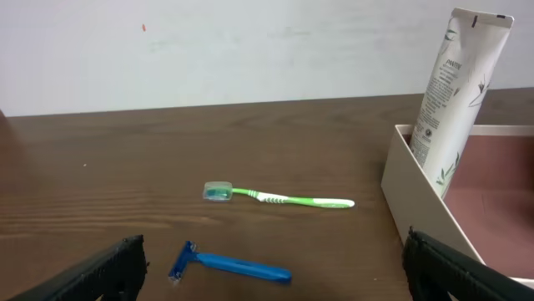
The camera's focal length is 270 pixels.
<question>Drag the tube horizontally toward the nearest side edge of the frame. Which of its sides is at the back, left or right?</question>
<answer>Left</answer>
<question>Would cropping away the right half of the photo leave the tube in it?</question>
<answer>No</answer>
